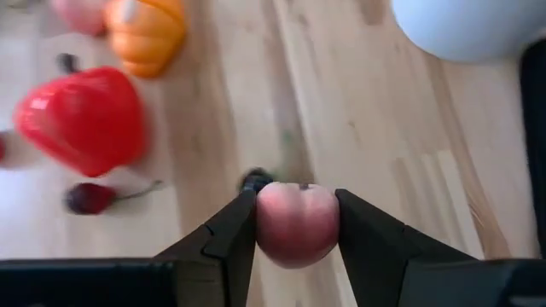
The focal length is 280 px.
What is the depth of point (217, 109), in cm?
18.0
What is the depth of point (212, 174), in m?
0.174
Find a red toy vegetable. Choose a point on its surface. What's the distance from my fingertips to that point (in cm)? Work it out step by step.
Where the fingertips would meet: at (300, 204), depth ≈ 11.0 cm
Red toy vegetable: at (78, 116), depth ≈ 13.6 cm
Forward = object depth − fingertip depth = 13.6 − 11.0 = 2.6 cm
Right of the fingertips ≈ -10.7 cm
Down from the fingertips ≈ -3.9 cm
Total distance = √(forward² + right² + down²) = √(2.6² + (-10.7)² + (-3.9)²) = 11.7 cm
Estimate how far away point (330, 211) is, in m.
0.092
